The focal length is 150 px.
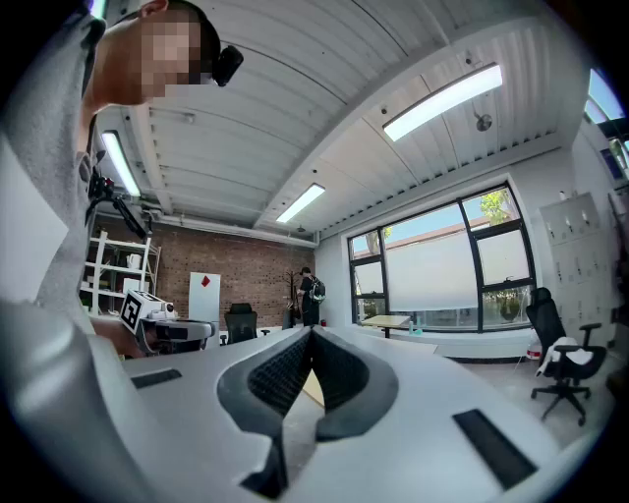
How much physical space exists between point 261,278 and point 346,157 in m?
2.96

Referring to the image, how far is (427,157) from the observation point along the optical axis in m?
1.51

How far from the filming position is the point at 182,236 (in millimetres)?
2486

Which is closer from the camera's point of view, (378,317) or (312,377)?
(312,377)

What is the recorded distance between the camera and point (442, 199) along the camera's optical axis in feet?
6.35

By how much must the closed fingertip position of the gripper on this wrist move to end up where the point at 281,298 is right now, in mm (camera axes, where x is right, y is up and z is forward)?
(-757, -1031, 3458)

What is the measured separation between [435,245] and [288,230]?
3.41m

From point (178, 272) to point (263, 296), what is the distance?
190.5cm

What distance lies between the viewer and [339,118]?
111.7 cm

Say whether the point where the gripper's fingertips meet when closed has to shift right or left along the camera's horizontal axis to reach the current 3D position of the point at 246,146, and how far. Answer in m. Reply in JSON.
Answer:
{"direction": "left", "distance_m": 0.776}

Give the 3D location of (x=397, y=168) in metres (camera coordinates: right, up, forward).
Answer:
(1.231, 1.247, 1.800)

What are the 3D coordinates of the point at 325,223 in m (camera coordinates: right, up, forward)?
(0.335, 0.779, 3.662)

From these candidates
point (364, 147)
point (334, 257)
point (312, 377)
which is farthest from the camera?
point (334, 257)

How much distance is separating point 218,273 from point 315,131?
10.010 feet

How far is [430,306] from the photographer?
2127mm

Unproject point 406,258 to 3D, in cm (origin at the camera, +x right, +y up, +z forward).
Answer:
(184.1, -8.5, 262.8)

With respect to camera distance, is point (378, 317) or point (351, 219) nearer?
point (378, 317)

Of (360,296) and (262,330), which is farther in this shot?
(360,296)

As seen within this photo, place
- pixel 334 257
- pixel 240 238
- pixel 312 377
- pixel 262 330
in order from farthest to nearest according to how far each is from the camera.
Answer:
1. pixel 334 257
2. pixel 240 238
3. pixel 262 330
4. pixel 312 377

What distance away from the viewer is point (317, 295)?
112.64 inches

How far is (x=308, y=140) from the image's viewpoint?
1459 millimetres

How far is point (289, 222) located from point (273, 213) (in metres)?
0.58

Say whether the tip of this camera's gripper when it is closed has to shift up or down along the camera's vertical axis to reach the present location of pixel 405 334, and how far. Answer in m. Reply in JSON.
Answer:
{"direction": "down", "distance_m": 1.343}

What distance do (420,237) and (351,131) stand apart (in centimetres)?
220.5

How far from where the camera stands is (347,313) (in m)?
3.31

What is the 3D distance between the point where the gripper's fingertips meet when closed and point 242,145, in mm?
2047

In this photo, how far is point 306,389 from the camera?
0.59 meters
